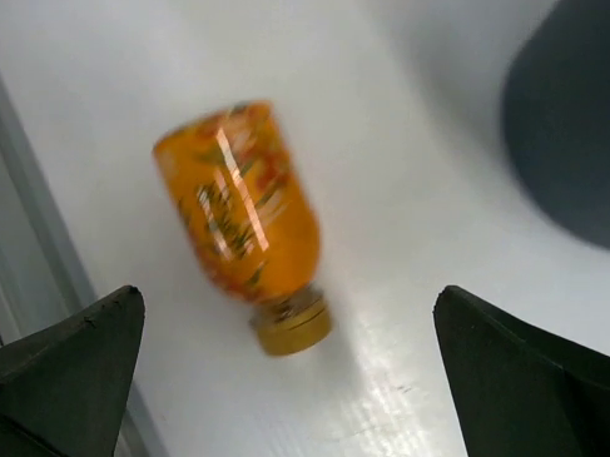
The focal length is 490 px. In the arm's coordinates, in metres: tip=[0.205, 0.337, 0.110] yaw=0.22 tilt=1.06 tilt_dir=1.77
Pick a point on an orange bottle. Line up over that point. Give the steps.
Orange bottle: pixel (248, 219)
Going straight down, the gripper lands at: (286, 309)
Offset right in the image: about -0.017 m
Offset up in the image: about 0.038 m
Image right, in the arm's axes = (cos(yaw), sin(yaw)) = (cos(0.22), sin(0.22)) = (0.976, 0.218)
Image up, in the arm's axes = (-sin(yaw), cos(yaw)) = (-0.218, 0.976)
Move = offset right * image right + offset up * image up = -0.017 * (0.976, 0.218) + 0.038 * (-0.218, 0.976) = (-0.025, 0.033) m
New position = tip + move = (0.205, 0.337) + (-0.025, 0.033) = (0.180, 0.370) m
Distance to move = sqrt((-0.025)^2 + 0.033^2) = 0.041 m
Lined up before the move (within 0.02 m)? 0.041 >= 0.02, so no
